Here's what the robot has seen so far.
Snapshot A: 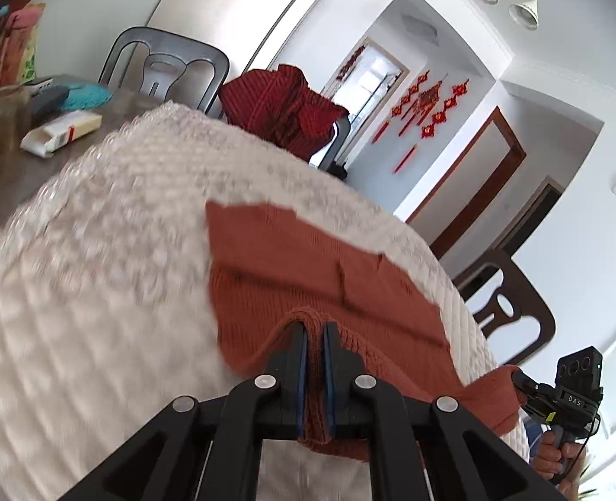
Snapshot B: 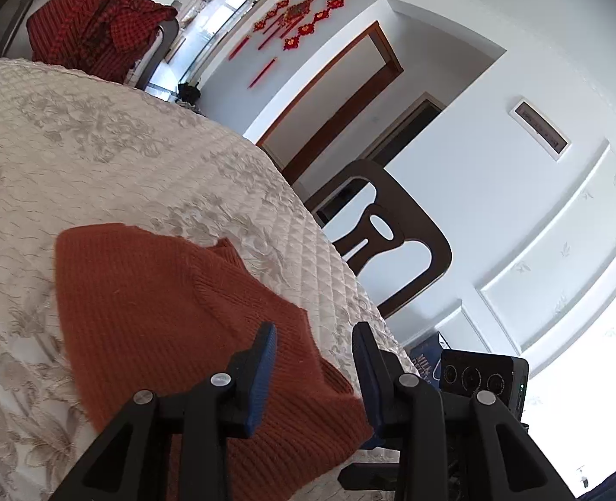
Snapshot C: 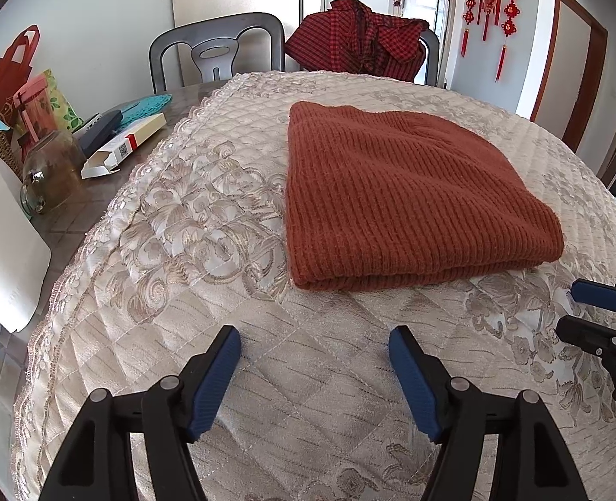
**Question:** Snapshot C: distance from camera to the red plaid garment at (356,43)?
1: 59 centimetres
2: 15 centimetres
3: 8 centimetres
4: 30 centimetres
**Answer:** 1

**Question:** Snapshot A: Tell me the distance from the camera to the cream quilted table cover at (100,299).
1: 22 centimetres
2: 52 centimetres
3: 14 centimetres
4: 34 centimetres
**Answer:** 3

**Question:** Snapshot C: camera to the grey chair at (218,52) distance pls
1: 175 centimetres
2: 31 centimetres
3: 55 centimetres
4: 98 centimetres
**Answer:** 3

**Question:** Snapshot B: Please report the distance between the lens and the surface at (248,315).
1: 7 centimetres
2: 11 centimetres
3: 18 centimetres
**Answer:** 3

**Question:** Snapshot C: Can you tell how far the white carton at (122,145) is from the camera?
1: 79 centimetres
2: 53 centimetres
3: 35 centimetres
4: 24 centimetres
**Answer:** 4

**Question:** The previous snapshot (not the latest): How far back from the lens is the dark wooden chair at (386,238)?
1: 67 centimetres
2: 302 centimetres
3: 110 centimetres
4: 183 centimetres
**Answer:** 1

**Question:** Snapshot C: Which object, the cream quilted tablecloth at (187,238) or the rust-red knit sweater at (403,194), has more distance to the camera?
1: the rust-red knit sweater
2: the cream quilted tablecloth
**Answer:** 2

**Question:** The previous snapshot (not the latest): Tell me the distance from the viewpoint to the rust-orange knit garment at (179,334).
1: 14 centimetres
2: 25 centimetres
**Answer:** 1

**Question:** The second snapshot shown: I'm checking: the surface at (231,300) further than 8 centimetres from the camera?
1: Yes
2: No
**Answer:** 1

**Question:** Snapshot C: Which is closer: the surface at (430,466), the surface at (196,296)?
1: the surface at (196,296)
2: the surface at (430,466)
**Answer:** 2

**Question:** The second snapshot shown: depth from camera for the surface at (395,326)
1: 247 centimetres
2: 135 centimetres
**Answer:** 2

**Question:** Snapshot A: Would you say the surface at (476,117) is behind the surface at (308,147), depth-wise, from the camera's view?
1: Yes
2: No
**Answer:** 1

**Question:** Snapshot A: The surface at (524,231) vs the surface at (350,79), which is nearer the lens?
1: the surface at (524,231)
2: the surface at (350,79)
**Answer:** 1

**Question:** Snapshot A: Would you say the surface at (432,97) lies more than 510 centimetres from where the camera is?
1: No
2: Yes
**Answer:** 1

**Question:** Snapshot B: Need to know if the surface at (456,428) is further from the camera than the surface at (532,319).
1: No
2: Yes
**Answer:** 1

